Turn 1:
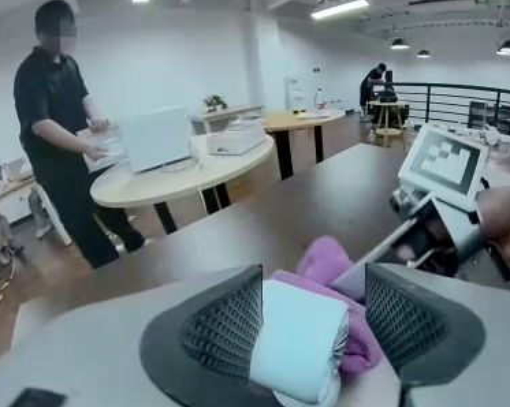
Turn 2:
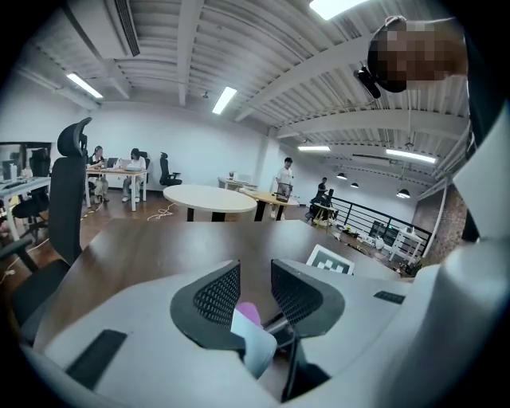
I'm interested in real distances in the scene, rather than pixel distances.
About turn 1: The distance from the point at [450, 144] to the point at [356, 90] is 580 centimeters.
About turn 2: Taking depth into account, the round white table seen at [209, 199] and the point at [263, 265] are 79 centimeters apart.
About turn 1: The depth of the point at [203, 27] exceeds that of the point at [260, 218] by 229 centimeters.
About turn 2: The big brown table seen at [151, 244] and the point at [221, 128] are 376 centimeters apart.
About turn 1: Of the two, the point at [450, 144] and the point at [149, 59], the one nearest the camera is the point at [450, 144].
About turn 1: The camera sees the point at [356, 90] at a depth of 449 centimeters.
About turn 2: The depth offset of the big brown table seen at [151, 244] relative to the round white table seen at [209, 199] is -68 centimeters.
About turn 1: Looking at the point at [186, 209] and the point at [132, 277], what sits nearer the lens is the point at [132, 277].
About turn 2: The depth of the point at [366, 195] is 393 centimeters.
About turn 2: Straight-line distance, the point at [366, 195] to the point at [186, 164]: 661 centimeters.
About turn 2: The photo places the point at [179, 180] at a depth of 296 centimeters.
